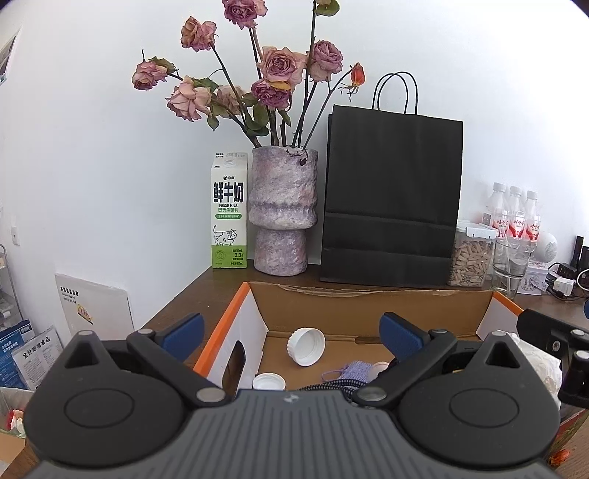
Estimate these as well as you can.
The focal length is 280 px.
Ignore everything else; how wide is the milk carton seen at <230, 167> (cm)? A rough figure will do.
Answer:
~7 cm
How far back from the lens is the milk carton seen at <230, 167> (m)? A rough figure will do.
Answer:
~0.51 m
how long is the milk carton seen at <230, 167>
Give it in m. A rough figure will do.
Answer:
~0.23 m
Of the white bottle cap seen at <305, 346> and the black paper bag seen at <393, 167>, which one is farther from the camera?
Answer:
the black paper bag
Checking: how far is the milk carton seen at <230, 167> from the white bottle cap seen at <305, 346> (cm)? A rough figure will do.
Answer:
~38 cm
